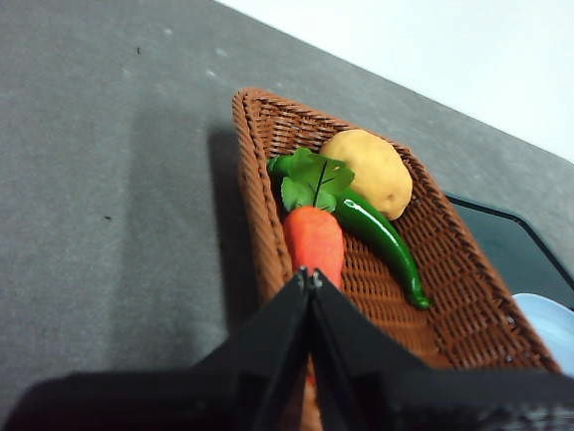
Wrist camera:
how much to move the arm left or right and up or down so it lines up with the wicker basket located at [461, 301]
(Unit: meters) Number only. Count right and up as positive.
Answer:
(0.11, -0.12)
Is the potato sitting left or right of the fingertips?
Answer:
right
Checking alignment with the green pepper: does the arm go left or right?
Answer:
right
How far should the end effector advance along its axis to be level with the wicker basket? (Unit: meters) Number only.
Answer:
0.17
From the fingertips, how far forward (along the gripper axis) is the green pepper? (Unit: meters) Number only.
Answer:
0.21
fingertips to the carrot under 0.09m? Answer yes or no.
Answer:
No.
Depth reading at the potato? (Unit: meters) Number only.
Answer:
0.37
